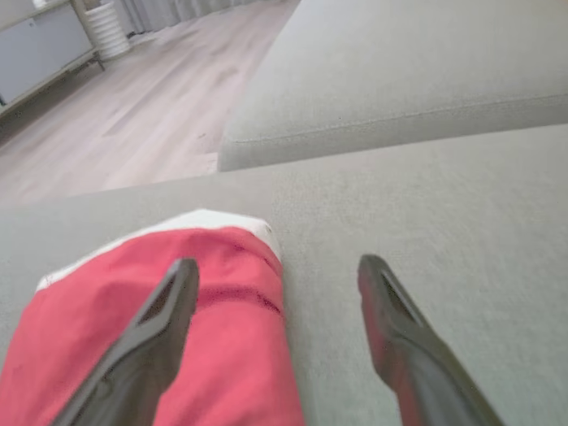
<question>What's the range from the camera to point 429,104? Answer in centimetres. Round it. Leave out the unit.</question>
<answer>49</answer>
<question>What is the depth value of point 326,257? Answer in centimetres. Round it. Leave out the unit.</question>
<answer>26</answer>
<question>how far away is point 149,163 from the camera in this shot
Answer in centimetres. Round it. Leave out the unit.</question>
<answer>142</answer>
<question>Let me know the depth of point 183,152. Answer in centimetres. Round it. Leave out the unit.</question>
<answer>142</answer>
